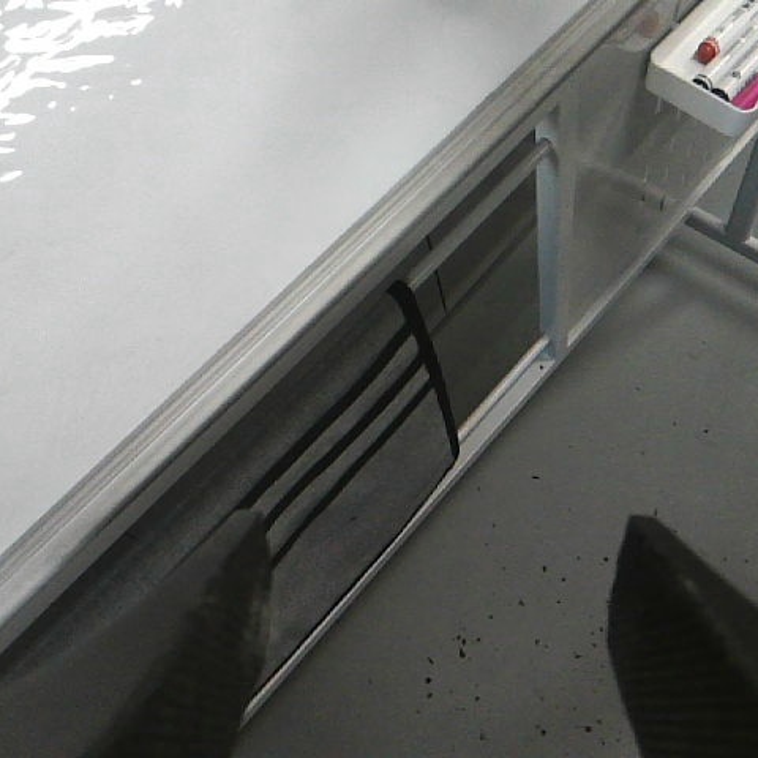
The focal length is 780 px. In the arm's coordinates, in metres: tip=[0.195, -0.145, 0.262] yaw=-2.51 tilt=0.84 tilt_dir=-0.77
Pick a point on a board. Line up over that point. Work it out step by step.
Board: at (142, 206)
Where the gripper would land: (556, 727)
Gap right in the image ≈ -0.129 m
Gap up in the image ≈ 0.151 m
Image right, in the arm's axes = (cos(yaw), sin(yaw)) = (cos(-2.51), sin(-2.51)) = (-0.807, -0.590)
Image up, in the arm's axes = (-sin(yaw), cos(yaw)) = (0.590, -0.807)
Move = gap right × image right + gap up × image up = -0.129 × (-0.807, -0.590) + 0.151 × (0.590, -0.807) = (0.193, -0.046) m
Goal = tip + move = (0.195, -0.145) + (0.193, -0.046) = (0.388, -0.191) m
Distance to move = √(0.193² + (-0.046)²) = 0.198 m
Lined up before the move (within 0.02 m)? 0.198 ≥ 0.02, so no
